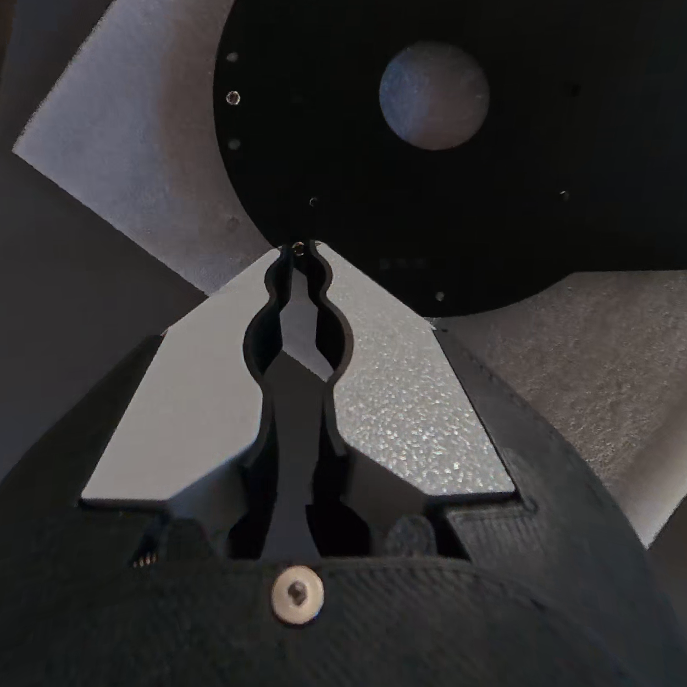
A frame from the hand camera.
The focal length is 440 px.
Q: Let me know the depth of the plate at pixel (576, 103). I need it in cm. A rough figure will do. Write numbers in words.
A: sixteen centimetres
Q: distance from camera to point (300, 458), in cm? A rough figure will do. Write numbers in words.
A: eighteen centimetres
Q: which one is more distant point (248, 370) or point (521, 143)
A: point (521, 143)
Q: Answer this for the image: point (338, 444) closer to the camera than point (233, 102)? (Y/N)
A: Y
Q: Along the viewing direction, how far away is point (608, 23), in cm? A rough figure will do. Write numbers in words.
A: sixteen centimetres
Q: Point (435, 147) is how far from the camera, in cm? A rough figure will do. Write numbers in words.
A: sixteen centimetres
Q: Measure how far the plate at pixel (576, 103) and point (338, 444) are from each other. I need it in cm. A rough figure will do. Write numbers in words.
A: sixteen centimetres
